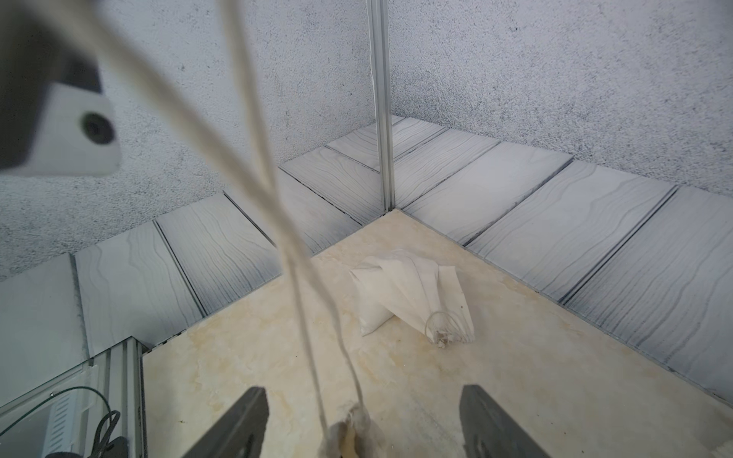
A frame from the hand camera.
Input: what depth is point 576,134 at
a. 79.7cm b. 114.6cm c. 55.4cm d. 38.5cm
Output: d
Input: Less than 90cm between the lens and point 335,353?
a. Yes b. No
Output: a
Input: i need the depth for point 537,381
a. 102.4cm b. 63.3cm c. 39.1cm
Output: c
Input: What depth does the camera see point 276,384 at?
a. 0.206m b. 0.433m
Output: b
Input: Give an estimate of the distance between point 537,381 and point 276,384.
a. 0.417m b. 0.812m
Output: a
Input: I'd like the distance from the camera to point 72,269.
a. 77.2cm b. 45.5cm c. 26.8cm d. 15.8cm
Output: b
